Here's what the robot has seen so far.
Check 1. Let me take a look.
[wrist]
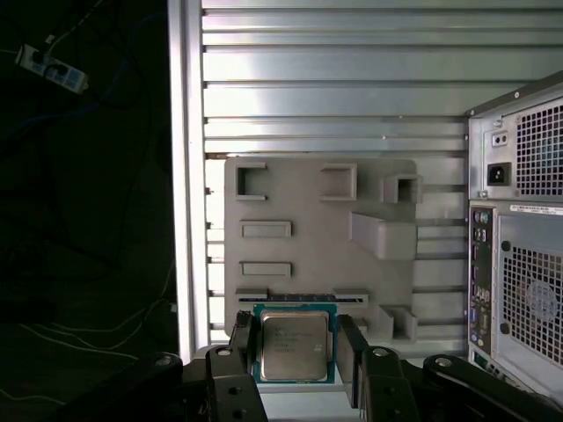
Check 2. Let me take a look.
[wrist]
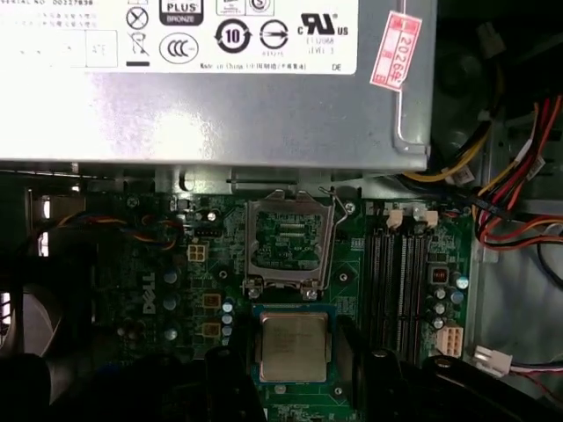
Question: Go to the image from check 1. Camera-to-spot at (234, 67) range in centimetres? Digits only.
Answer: 39.0

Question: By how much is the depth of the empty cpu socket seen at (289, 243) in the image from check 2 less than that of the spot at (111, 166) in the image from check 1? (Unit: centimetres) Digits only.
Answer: 97.8

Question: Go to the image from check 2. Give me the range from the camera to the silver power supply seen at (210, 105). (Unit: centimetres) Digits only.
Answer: 7.0

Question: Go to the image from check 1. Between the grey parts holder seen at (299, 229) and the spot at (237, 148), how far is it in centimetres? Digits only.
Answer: 11.6

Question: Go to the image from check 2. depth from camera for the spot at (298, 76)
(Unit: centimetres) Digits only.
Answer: 7.0

